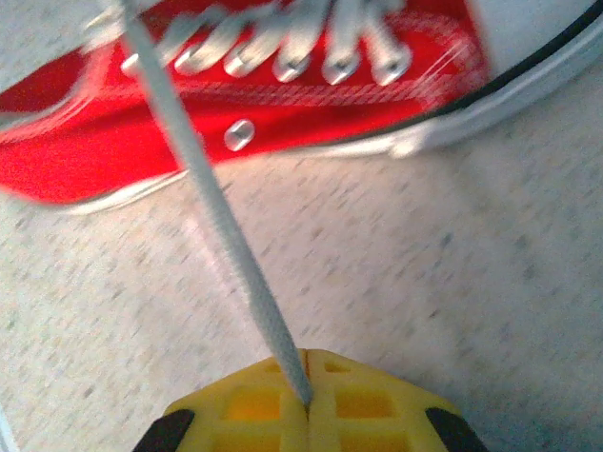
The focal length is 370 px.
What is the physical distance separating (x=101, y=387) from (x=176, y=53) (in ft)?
0.555

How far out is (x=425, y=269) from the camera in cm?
14.7

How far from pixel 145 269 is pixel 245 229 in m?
0.057

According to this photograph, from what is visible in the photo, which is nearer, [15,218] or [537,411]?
[537,411]

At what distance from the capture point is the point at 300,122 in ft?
0.413

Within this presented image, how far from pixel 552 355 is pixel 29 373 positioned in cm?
25.6

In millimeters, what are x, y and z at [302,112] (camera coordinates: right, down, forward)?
(0, -38, 125)

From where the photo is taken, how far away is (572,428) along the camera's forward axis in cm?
13.2

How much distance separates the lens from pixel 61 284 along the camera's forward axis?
0.199 m

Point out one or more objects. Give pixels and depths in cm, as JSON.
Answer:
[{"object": "shoe", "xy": [284, 104], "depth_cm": 12.4}]

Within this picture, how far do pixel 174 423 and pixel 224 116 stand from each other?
97 mm

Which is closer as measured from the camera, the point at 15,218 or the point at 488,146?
the point at 488,146

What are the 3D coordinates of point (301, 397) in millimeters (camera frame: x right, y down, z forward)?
(0, 31, 66)

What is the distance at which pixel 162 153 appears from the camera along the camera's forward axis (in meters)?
0.132

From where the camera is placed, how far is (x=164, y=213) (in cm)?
18.1

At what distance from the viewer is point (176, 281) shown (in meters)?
0.179

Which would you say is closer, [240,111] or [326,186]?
[240,111]

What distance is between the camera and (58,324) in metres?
0.199
